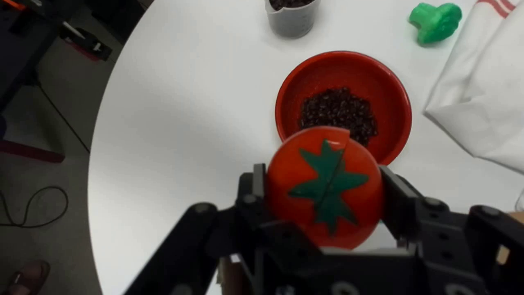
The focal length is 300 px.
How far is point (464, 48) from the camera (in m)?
0.405
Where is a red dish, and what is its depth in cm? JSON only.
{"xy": [335, 69], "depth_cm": 40.1}
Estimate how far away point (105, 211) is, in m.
0.426
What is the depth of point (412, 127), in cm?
41.0
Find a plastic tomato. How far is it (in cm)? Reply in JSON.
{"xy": [324, 195], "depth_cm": 14.2}
